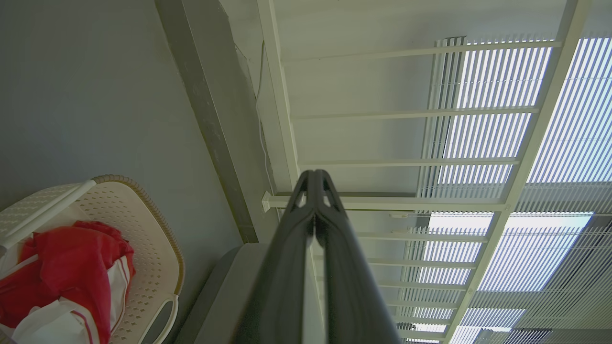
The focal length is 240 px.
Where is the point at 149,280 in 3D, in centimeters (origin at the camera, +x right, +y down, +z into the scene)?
(-30.6, 23.0, 44.8)

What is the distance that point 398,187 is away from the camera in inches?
43.27

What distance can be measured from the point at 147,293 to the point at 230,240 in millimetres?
466

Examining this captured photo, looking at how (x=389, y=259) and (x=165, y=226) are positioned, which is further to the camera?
(x=389, y=259)

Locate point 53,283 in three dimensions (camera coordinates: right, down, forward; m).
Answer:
(-0.361, 0.171, 0.310)

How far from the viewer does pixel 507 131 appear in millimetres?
835

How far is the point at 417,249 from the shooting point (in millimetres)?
1155

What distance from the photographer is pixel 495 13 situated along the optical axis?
2.380ft

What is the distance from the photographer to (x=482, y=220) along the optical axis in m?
1.025

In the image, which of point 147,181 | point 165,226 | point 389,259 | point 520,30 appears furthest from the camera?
point 389,259

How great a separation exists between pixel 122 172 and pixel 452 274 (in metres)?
1.450

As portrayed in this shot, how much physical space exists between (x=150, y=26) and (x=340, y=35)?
0.590m

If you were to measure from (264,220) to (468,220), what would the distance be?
92.4 cm

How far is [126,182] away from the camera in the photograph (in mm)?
343

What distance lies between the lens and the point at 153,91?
558 millimetres

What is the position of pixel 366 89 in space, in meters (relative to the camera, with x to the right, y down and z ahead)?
(0.245, -0.304, 0.942)

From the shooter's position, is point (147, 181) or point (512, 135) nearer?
point (147, 181)

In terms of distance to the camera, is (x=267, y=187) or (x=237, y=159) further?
(x=267, y=187)

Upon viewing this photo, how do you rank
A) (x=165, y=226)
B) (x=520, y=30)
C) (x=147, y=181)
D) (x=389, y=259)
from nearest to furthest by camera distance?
(x=165, y=226) < (x=147, y=181) < (x=520, y=30) < (x=389, y=259)

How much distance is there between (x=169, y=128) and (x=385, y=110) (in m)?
0.792

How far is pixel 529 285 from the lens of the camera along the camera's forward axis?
1.278 m

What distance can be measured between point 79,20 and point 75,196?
0.350 metres

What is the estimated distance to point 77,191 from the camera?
0.879 feet
